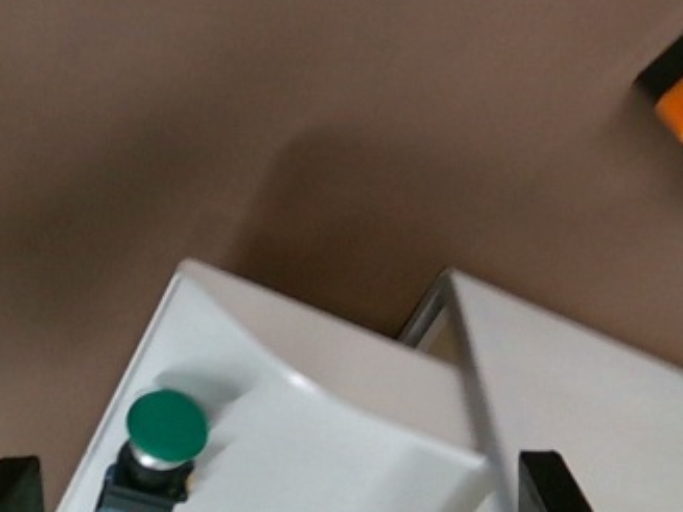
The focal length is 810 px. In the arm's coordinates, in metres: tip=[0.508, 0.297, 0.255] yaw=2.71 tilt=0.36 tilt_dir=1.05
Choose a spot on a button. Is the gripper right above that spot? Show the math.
Button: at (159, 452)
Spot straight below the gripper: (323, 51)
Gap right in the picture ≈ -0.071 m
Gap up in the picture ≈ -0.146 m
Picture right, in the arm's axes = (cos(yaw), sin(yaw)) = (cos(2.71), sin(2.71)) = (-0.908, 0.418)
Picture up, in the arm's axes = (-sin(yaw), cos(yaw)) = (-0.418, -0.908)
Move = gap right × picture right + gap up × picture up = -0.071 × (-0.908, 0.418) + (-0.146) × (-0.418, -0.908) = (0.125, 0.103) m
Goal = tip + move = (0.508, 0.297) + (0.125, 0.103) = (0.633, 0.400) m
Distance to move = √(0.125² + 0.103²) = 0.162 m
Lined up (within 0.02 m)? 0.162 ≥ 0.02, so no
